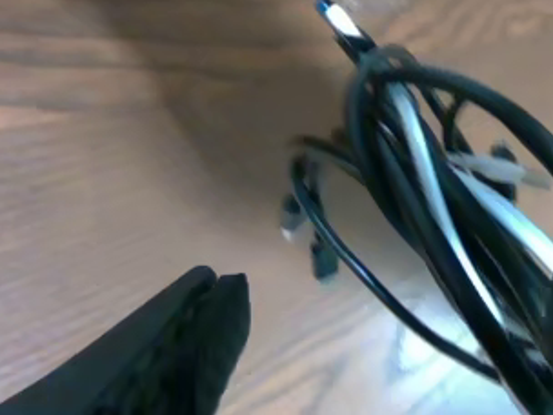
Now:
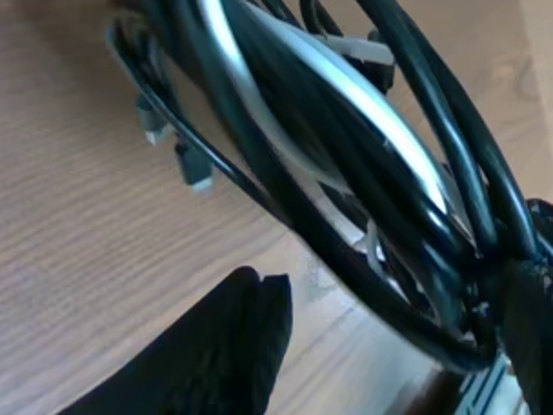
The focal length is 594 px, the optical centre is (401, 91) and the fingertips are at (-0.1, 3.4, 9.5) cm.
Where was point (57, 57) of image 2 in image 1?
[187, 140]
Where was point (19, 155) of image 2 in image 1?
[157, 226]
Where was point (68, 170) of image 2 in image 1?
[194, 241]
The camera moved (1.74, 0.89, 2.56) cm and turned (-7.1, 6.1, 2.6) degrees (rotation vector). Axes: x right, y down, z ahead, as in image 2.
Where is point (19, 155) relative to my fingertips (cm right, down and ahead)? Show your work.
In image 1: (157, 226)
Lens distortion: small
Without the rotation = (157, 226) rotated by (7.1, -6.1, -2.6) degrees = (91, 168)
Shift in x = 91 − 19 = 72 px
Pixels from centre = 91 − 401 = -310 px
Depth = (focal length × move right − pixels from centre × move ahead) / shift = (594 × 1.74 − (-310) × 2.56) / 72 = (1033.56 − (-793.6)) / 72 = 1827.16 / 72 = 25.4 cm
Right of the camera ≈ -16.6 cm
Down from the camera ≈ 2.8 cm
Offset = (right, down, depth) − fingertips = (-16.6, 2.8, 25.4) − (-0.1, 3.4, 9.5) = (-16.5, -0.6, 15.9) cm
If I closed now, would that point be between the fingertips? no
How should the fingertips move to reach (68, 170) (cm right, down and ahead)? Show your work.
In image 1: (194, 241)
Lens distortion: small
Without the rotation = (194, 241) rotated by (7.1, -6.1, -2.6) degrees = (132, 180)
Shift in x = 132 − 68 = 64 px
Pixels from centre = 132 − 401 = -269 px
Depth = (focal length × move right − pixels from centre × move ahead) / shift = (594 × 1.74 − (-269) × 2.56) / 64 = (1033.56 − (-688.64)) / 64 = 1722.2 / 64 = 26.9 cm
Right of the camera = (x − centre x) × depth / focal length = (68 − 401) × 26.9 / 594 = -15.1 cm
Down from the camera = (y − centre y) × depth / focal length = (170 − 91) × 26.9 / 594 = 3.6 cm
Offset = (right, down, depth) − fingertips = (-15.1, 3.6, 26.9) − (-0.1, 3.4, 9.5) = (-15.0, 0.2, 17.4) cm
If I closed now, would that point be between the fingertips? no
